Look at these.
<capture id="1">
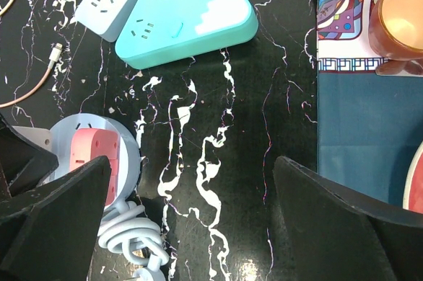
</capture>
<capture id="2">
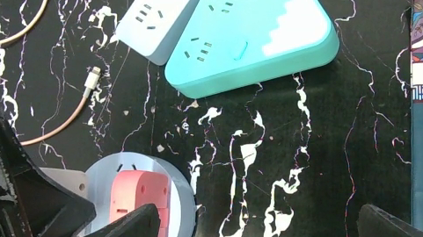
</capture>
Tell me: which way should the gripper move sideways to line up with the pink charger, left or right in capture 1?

left

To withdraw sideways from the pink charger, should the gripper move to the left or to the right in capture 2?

right

